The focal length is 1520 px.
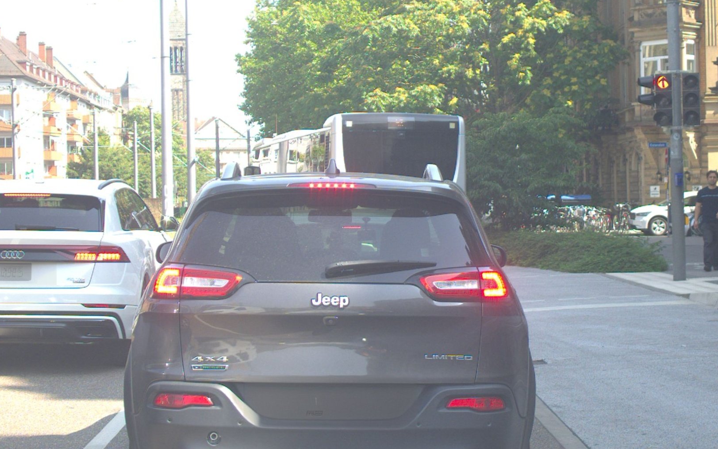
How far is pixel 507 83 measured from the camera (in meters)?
71.1

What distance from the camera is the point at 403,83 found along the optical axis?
7563 centimetres

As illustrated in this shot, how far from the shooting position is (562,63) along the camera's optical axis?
64985 mm

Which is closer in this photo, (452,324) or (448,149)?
(452,324)

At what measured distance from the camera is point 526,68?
2447 inches

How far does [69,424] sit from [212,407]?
4.15 m

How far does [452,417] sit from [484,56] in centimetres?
6612

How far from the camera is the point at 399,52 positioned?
228ft

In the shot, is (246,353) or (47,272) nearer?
(246,353)

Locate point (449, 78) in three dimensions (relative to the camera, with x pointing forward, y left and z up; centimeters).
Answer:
(7063, -421, 673)

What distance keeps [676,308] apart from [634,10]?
51.8 m

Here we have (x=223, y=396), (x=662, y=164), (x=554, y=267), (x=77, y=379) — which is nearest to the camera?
(x=223, y=396)

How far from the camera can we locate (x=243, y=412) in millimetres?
6155

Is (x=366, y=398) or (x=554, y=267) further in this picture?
(x=554, y=267)

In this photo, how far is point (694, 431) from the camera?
9.76 metres

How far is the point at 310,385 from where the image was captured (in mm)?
6201

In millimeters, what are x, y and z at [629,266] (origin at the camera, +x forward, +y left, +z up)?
(26717, -4753, -728)

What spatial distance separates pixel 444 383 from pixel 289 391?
25.1 inches

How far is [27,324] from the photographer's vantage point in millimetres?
12473

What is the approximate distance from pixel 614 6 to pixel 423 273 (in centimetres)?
6894

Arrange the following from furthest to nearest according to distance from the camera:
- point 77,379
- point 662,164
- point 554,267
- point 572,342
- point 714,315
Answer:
point 662,164
point 554,267
point 714,315
point 572,342
point 77,379

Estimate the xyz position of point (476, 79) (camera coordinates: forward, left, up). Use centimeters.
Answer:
(6567, -507, 621)

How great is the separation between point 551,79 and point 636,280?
50672 mm
